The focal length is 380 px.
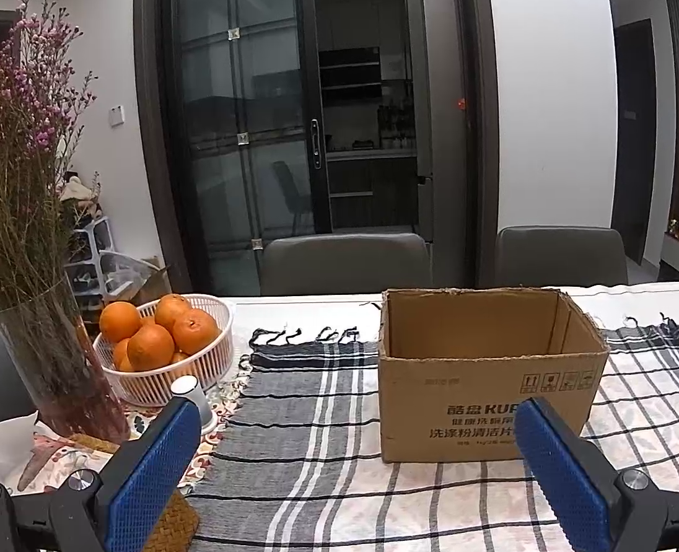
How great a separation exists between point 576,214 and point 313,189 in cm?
118.9

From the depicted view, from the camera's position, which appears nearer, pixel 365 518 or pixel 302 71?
pixel 365 518

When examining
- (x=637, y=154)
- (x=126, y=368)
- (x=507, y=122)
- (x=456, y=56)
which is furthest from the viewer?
(x=637, y=154)

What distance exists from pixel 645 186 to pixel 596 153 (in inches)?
67.27

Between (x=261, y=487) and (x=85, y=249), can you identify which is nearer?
(x=261, y=487)

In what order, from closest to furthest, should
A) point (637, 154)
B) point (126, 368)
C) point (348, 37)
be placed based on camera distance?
point (126, 368), point (637, 154), point (348, 37)

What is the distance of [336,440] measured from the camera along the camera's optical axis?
43.5 cm

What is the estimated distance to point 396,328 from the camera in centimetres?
47.8

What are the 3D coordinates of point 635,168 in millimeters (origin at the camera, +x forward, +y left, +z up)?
(2429, -2499, 958)

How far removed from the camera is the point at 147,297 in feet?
5.488

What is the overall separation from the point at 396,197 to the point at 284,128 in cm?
203.9

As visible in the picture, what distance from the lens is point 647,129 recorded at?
84.30 inches

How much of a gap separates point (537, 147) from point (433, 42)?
667 millimetres

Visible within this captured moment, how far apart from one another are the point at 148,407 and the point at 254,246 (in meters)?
1.358

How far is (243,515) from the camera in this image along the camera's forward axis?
0.336m

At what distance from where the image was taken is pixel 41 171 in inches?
12.16

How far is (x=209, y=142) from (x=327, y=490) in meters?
1.637

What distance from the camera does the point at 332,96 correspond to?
344.3cm

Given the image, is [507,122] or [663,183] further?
[663,183]

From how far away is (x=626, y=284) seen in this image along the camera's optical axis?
0.754 meters

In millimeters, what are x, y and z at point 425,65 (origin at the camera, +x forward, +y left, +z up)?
(1518, -378, 962)

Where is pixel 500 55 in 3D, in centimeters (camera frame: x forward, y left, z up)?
(123.7, -62.6, 89.0)

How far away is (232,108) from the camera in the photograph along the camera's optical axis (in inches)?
61.14
